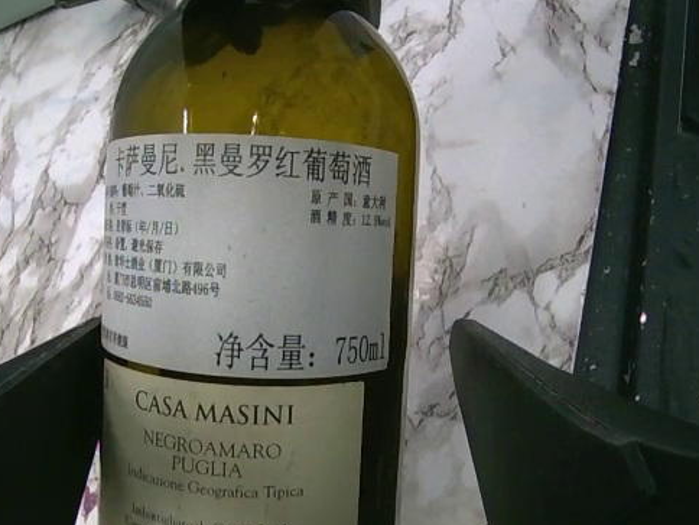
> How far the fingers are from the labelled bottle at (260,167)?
~0.057 metres
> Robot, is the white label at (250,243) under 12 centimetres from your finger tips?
Yes
